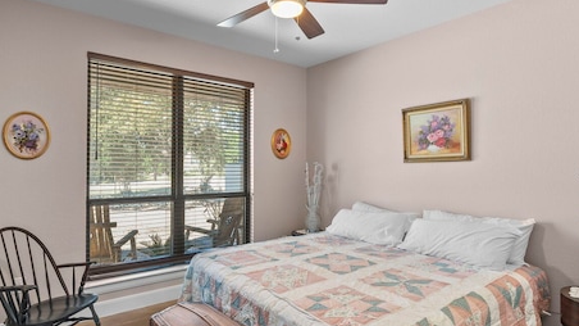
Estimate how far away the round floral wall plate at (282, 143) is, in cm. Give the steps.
Edges: (281, 127), (281, 159)
Physical size ≈ 41.1 cm
Size in the image = 159 - 127 = 32 px
Focal length ≈ 350 px
Depth = focal length · physical size / size in the image = 350 · 41.1 / 32 = 449.5 cm
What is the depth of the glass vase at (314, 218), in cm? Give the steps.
Edges: (312, 208), (312, 233)
Physical size ≈ 31.4 cm
Size in the image = 233 - 208 = 25 px
Depth = focal length · physical size / size in the image = 350 · 31.4 / 25 = 439.6 cm
